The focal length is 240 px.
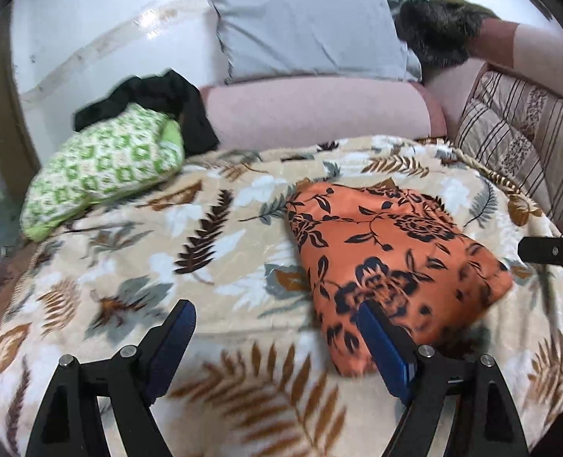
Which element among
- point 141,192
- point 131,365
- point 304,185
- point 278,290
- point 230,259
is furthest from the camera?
point 141,192

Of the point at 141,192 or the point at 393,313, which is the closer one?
the point at 393,313

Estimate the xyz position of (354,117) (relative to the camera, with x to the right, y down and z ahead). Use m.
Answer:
(0.189, -0.289, 0.550)

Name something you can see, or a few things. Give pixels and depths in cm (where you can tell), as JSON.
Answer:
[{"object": "grey pillow", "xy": [307, 29]}, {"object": "folded green-and-white garment", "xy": [100, 170], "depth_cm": 39.8}, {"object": "crumpled black garment", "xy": [159, 95], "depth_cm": 50.6}, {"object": "pink bolster", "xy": [314, 107], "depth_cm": 54.5}, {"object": "leaf-patterned blanket", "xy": [198, 224], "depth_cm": 38.8}]

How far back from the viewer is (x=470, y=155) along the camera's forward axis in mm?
493

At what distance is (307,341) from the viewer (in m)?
0.221

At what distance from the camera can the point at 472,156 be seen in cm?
48.6

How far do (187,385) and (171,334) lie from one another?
0.525 feet

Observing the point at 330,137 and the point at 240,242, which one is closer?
the point at 240,242

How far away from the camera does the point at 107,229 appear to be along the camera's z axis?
0.410 metres

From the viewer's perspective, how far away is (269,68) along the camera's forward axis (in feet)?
1.864

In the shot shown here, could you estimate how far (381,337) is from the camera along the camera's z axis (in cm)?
8.3

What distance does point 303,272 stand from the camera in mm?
300

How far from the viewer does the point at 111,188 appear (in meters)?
0.424

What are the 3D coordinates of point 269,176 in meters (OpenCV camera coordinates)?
(-0.024, -0.108, 0.489)

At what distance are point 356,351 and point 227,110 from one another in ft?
1.904

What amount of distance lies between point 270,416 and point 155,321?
0.175 metres

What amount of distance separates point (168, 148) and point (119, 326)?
39.7 centimetres
